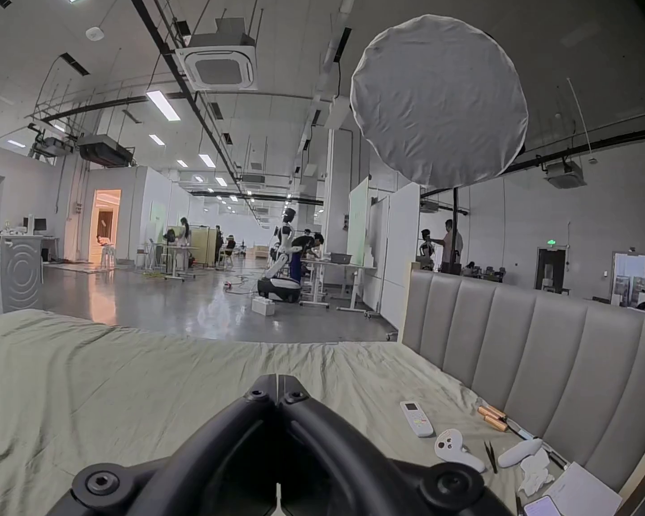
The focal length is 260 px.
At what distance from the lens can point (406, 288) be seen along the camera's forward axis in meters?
1.123

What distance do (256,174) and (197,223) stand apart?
7.673ft

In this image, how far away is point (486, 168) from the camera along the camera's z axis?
1002 millimetres

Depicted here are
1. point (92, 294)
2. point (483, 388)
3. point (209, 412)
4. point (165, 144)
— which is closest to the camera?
point (209, 412)

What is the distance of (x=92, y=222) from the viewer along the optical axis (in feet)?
16.731

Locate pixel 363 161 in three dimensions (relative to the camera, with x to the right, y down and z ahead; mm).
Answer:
(1080, -2412, 6148)

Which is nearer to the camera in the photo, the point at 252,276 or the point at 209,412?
the point at 209,412

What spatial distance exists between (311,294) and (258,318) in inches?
67.14

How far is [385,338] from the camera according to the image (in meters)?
2.699

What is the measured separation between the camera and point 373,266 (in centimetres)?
387.0

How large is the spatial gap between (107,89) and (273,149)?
5.260m

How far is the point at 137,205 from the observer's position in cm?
556.0

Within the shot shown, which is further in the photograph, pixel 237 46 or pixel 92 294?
pixel 92 294

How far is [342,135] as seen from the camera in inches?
239.25

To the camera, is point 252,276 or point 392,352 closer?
point 392,352

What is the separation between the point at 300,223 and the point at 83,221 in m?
6.480

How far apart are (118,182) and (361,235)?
6661 mm

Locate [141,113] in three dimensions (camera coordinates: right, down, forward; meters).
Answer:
(-4.766, -4.141, 5.062)

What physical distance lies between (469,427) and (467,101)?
1156 millimetres

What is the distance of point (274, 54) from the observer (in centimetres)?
417.8

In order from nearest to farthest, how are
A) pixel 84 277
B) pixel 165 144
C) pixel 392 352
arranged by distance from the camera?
pixel 392 352
pixel 84 277
pixel 165 144

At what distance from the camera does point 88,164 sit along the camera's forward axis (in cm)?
498.8

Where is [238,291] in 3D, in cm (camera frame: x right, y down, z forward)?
(-151.1, 61.4, 440.7)
